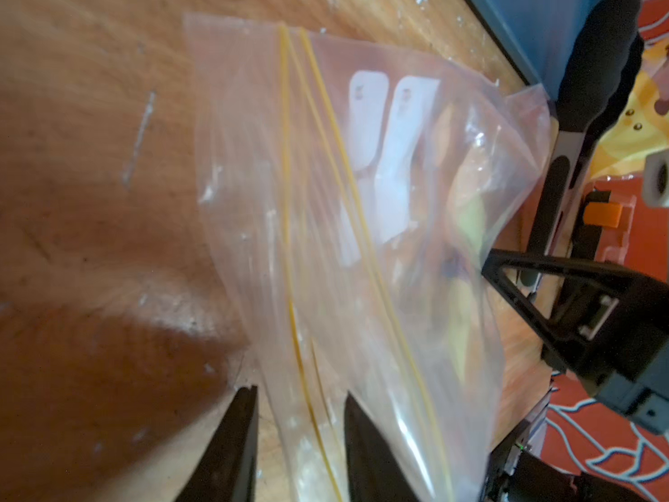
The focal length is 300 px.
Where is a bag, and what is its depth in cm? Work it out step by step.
Position in the image: (370, 161)
Edge pixels: (290, 472), (375, 44)
Size in the image = √((375 − 290)² + (472 − 44)²) = 436 px
True size ≈ 16.2 cm
Depth = focal length × true size / size in the image = 300 × 16.2 / 436 = 11.1 cm
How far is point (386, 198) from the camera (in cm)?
12.7
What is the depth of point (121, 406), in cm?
7.8
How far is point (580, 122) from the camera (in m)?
0.241
